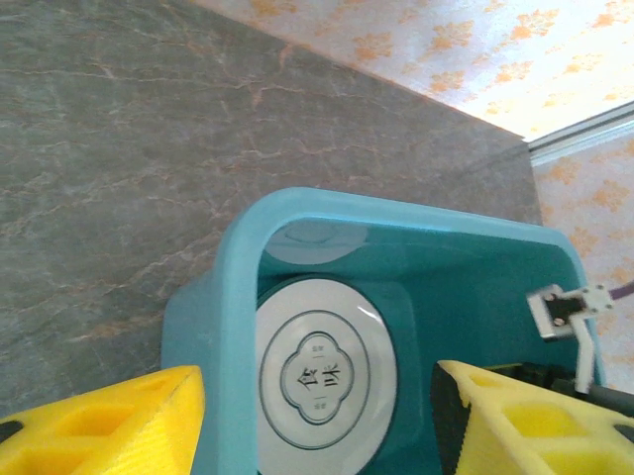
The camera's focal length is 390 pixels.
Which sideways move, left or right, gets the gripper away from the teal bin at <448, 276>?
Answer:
Left.
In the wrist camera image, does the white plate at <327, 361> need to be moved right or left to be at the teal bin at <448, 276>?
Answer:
Right.
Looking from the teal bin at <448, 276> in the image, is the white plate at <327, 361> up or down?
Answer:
Down.
